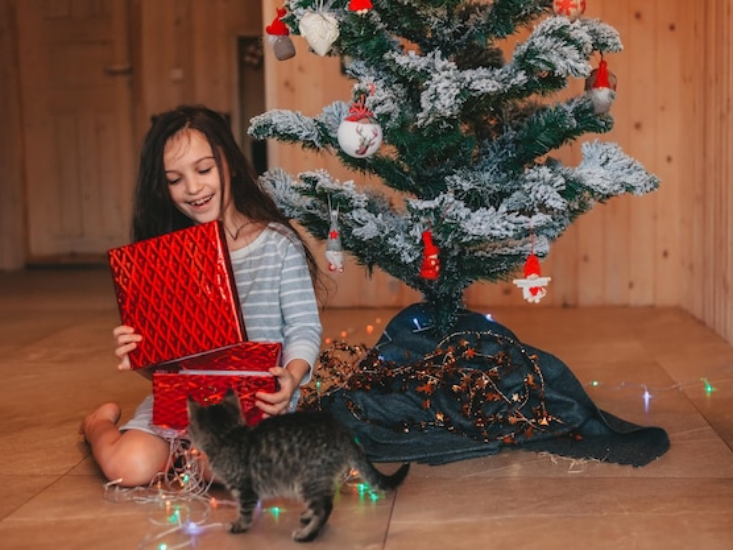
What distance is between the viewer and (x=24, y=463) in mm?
2303

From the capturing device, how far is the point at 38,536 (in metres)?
1.84

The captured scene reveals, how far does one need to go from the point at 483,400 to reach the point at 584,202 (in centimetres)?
50

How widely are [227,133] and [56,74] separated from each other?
454 centimetres

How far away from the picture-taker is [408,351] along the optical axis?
2500 mm

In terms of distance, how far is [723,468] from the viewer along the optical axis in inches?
84.7

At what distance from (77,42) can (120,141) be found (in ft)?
2.16

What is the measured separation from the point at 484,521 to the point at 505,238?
2.19 ft

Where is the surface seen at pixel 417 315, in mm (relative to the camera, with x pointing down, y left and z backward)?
(100, -124, -2590)

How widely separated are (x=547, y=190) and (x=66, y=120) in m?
4.87

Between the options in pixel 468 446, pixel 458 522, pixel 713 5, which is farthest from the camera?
pixel 713 5

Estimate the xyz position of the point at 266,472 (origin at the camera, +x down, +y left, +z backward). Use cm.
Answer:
(33, 17, -177)

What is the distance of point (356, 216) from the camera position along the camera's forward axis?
237 cm

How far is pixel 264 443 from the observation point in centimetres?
178

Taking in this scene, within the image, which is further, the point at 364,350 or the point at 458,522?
the point at 364,350

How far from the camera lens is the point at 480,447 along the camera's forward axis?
7.44 feet

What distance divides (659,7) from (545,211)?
2.23 meters

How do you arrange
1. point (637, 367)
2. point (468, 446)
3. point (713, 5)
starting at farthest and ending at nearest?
point (713, 5), point (637, 367), point (468, 446)

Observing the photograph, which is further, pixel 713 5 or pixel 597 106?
pixel 713 5

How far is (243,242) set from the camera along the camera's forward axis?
230cm

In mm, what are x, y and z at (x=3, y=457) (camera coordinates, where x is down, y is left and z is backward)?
(406, 810, -2357)

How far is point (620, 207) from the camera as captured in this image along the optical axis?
435cm
